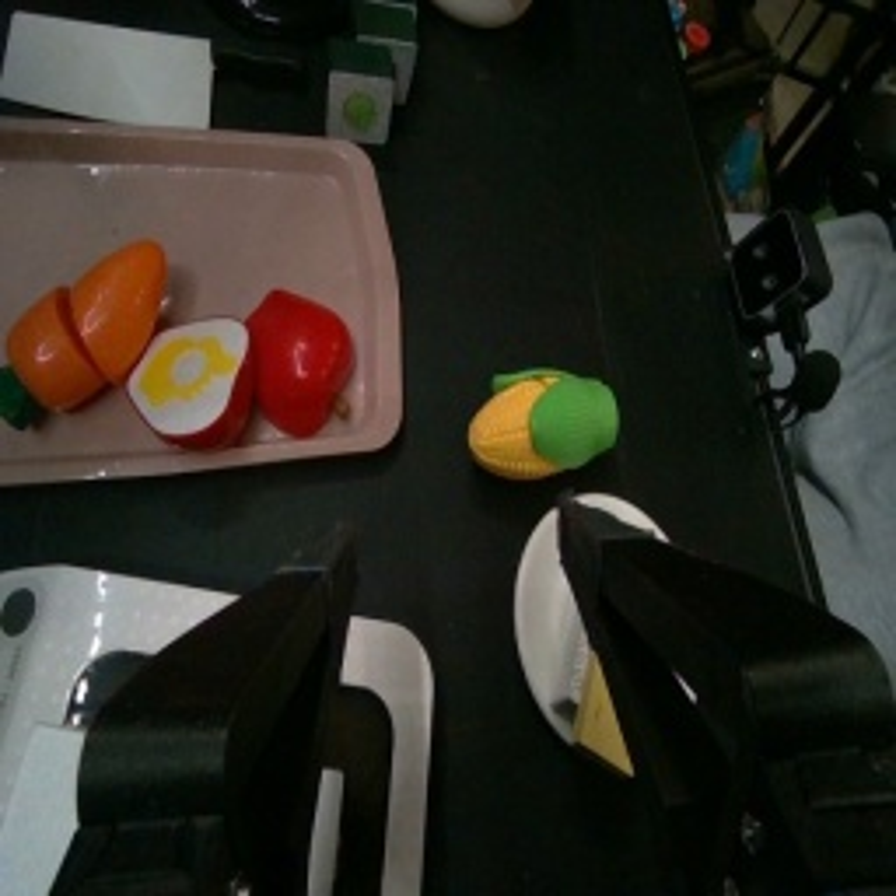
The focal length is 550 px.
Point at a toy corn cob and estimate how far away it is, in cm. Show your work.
Position in the image: (537, 425)
Endpoints: (470, 425), (617, 425)
Span in pixels = 617 − 470 = 147 px
True span ≈ 7.9 cm
Depth = focal length × true span / span in pixels = 550 × 7.9 / 147 = 29.6 cm
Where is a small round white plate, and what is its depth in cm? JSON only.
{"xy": [551, 642], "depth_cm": 28.1}
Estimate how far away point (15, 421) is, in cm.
24.9
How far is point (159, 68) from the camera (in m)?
0.34
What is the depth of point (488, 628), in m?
0.29
